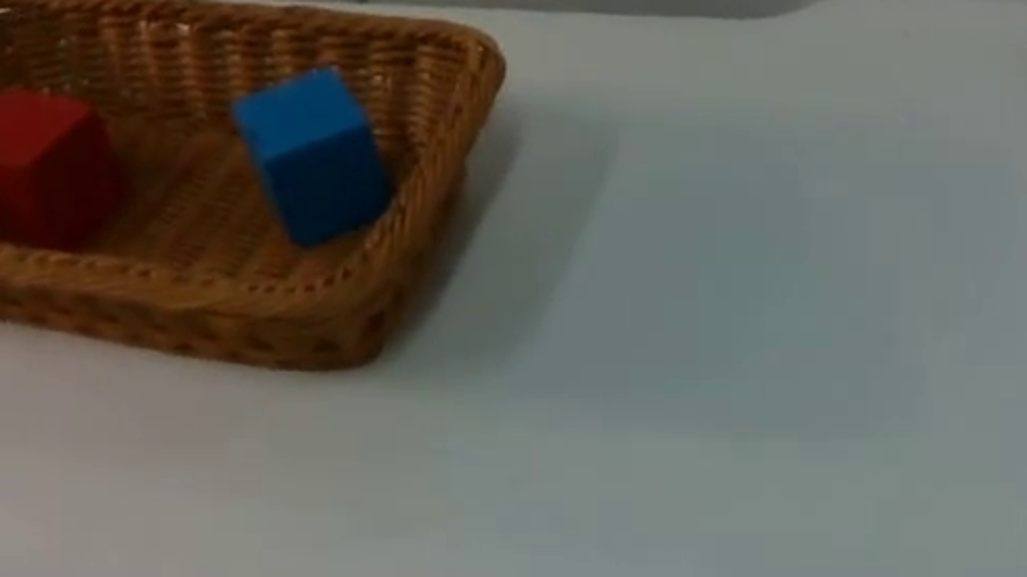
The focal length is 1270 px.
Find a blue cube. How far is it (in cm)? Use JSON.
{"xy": [302, 126], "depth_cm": 56.2}
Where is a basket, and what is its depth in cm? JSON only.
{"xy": [290, 315], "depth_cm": 49.8}
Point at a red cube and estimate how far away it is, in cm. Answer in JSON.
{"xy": [57, 168], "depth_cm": 57.4}
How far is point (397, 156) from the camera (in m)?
0.633
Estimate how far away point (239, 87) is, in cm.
64.0
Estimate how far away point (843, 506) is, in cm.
49.3
